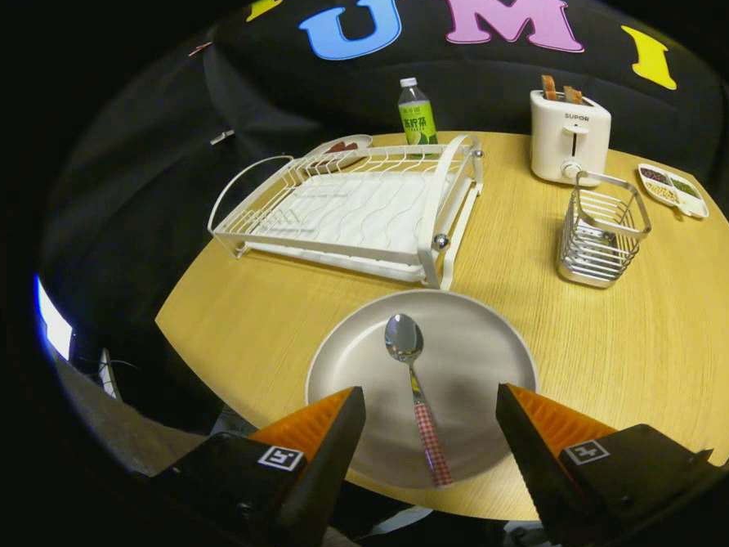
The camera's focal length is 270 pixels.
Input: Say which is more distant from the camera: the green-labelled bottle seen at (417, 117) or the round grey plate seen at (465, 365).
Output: the green-labelled bottle
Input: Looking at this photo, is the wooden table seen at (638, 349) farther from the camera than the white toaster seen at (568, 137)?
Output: no
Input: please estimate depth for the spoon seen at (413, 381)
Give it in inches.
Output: 8.4 inches
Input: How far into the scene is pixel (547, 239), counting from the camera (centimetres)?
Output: 26.8 centimetres
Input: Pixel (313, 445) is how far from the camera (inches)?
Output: 3.3 inches
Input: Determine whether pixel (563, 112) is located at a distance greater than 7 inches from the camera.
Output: yes
